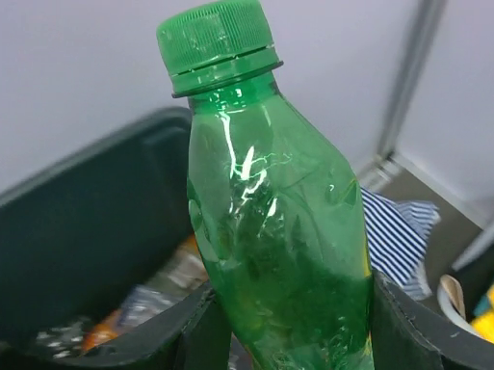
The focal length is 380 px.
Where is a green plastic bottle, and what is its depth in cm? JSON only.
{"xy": [275, 251], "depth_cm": 10.3}
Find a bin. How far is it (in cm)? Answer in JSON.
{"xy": [92, 193], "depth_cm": 32.3}
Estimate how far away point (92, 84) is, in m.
0.277
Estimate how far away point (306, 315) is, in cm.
11.7
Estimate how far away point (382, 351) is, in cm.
11.9
